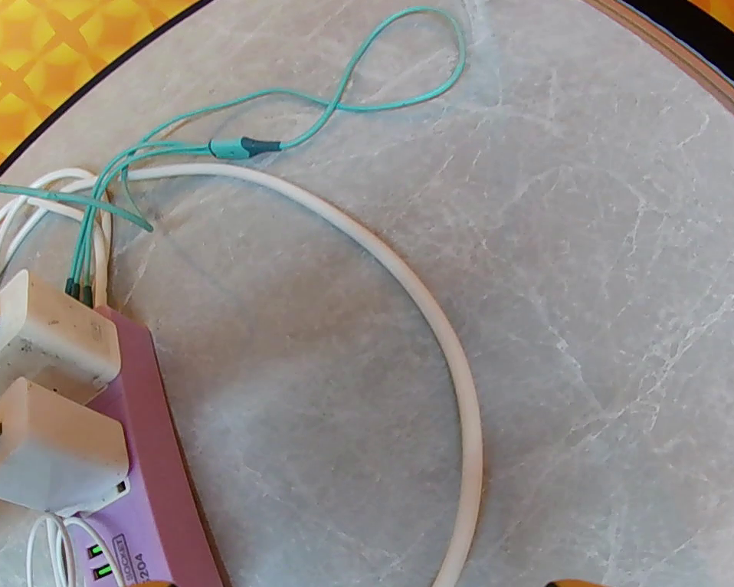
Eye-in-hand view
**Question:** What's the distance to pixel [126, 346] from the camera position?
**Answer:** About 20.7 cm.

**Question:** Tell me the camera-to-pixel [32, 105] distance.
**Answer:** About 41.3 cm.

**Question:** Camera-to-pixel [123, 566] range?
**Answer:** About 15.8 cm.

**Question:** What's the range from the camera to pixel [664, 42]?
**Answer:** About 24.1 cm.

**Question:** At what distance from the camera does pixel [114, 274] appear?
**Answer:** About 27.3 cm.

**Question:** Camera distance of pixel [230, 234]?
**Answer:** About 25.4 cm.

